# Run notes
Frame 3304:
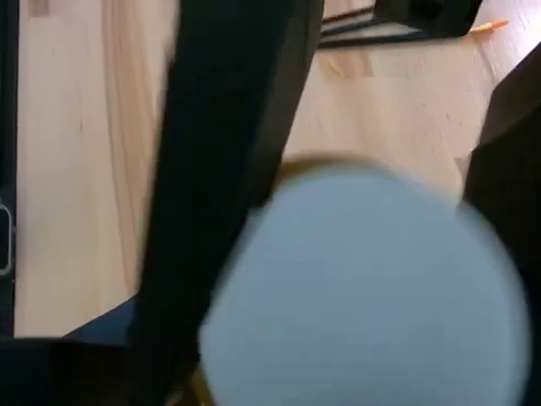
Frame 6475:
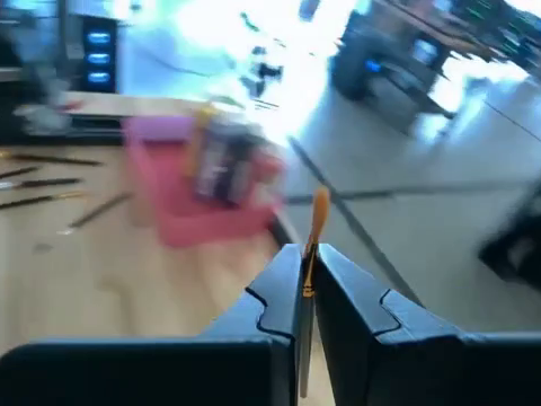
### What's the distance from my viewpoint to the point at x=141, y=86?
245.9 cm.

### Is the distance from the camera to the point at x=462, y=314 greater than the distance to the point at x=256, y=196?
Yes.

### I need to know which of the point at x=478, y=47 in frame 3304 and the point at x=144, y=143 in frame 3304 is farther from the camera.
The point at x=478, y=47 in frame 3304.

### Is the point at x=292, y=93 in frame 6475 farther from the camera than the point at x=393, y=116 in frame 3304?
Yes.

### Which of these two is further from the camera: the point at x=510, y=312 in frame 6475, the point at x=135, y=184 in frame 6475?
The point at x=510, y=312 in frame 6475.

